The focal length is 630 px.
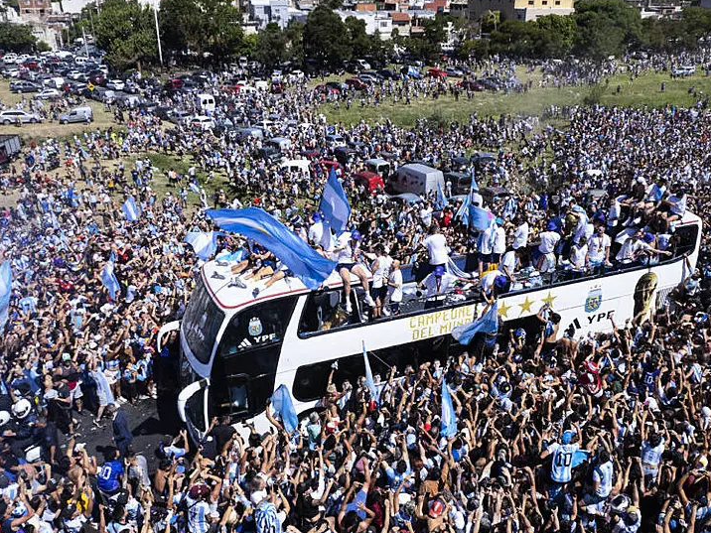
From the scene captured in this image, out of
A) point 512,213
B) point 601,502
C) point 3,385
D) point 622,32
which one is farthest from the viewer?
point 622,32

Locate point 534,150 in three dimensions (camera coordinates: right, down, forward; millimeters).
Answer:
(9050, -5864, 31858)

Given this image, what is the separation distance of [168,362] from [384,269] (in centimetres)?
472

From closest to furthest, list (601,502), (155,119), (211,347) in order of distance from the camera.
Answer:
(601,502) → (211,347) → (155,119)

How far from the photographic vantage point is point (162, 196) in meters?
27.0

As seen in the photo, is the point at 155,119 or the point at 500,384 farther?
the point at 155,119

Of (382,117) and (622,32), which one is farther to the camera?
(622,32)

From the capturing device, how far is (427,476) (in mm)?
7790

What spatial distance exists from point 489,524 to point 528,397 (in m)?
2.70

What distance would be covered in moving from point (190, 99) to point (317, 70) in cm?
1986

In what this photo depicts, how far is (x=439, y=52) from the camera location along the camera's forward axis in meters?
68.2

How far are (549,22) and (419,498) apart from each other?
74.2m

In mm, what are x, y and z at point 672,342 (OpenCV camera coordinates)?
(5358, 1291, 10653)

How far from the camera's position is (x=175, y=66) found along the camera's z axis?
63.7m

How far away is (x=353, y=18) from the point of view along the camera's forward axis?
64.3 metres

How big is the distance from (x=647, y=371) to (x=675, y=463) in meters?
2.49

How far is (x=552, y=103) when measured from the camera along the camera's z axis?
44863 mm

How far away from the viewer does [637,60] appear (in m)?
69.0

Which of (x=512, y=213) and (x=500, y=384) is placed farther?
(x=512, y=213)

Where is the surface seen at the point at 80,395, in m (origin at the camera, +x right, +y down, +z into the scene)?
(-4.67, 2.20, 10.80)

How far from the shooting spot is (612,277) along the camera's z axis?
11.3 metres

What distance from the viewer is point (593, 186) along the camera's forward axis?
24628 millimetres

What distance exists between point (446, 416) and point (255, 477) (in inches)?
106
